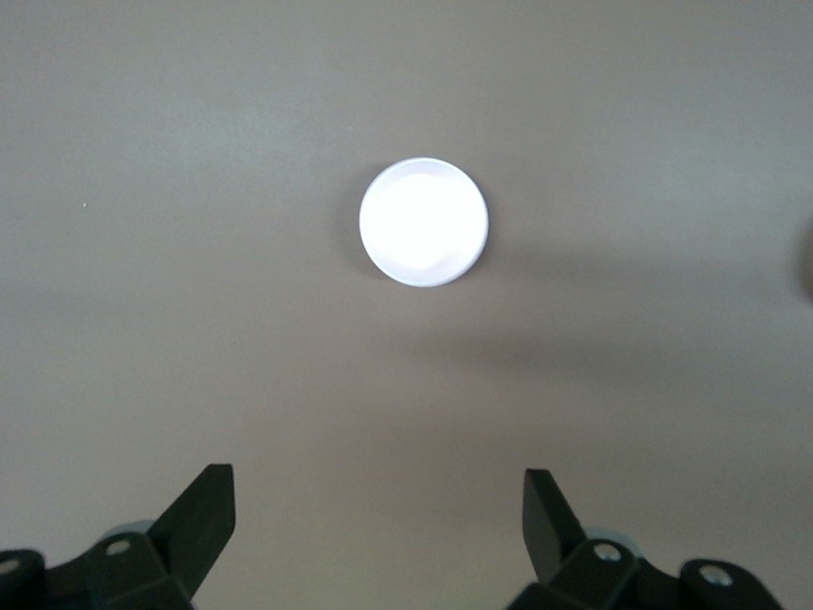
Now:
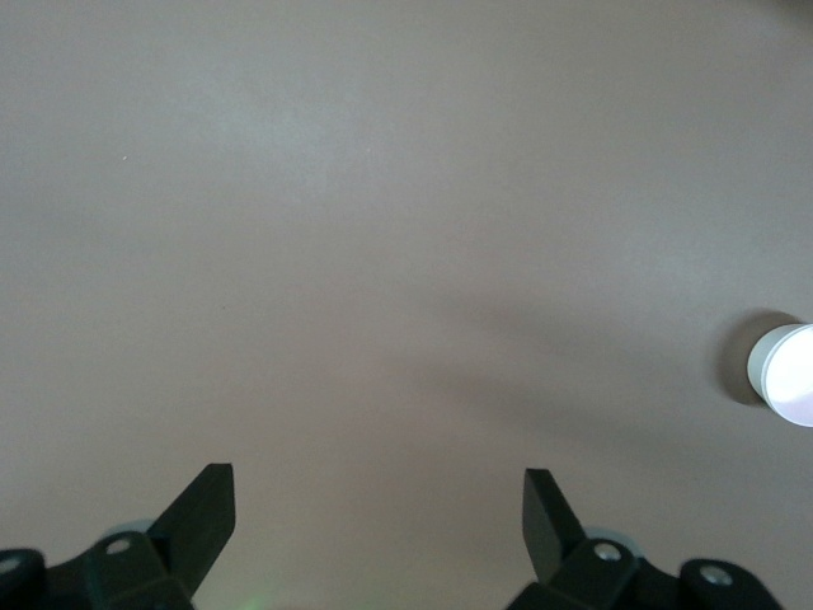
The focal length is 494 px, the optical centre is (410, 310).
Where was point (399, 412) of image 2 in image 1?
[452, 409]
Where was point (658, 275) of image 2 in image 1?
[710, 190]
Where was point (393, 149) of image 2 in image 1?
[377, 120]
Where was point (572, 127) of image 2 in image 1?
[575, 44]
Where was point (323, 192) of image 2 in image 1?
[311, 188]
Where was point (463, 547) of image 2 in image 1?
hidden
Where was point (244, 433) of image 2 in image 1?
[291, 470]
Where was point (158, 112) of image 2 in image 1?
[107, 144]
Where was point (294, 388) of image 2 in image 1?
[332, 410]
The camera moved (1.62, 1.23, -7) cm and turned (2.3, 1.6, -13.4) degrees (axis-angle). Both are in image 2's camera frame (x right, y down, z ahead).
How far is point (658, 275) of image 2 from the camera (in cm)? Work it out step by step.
Match in image 1: (710, 190)
Lens distortion: small
With the camera's turn undone = (710, 190) rotated by (-2.3, -1.6, 13.4) degrees = (707, 282)
Shift in x = 707 - 658 = 49 px
Pixels from centre = 707 - 410 = 297 px
Depth = (focal length * move right - pixels from centre * move ahead) / shift = (494 * 1.62 - 297 * (-7)) / 49 = (800.28 - (-2079)) / 49 = 2879.28 / 49 = 58.8 cm
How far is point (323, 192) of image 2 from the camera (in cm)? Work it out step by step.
Match in image 1: (311, 188)
Lens distortion: small
With the camera's turn undone = (311, 188) rotated by (-2.3, -1.6, 13.4) degrees = (326, 187)
Shift in y = 187 - 192 = -5 px, too small to triangulate
Depth by eye: about 57.8 cm
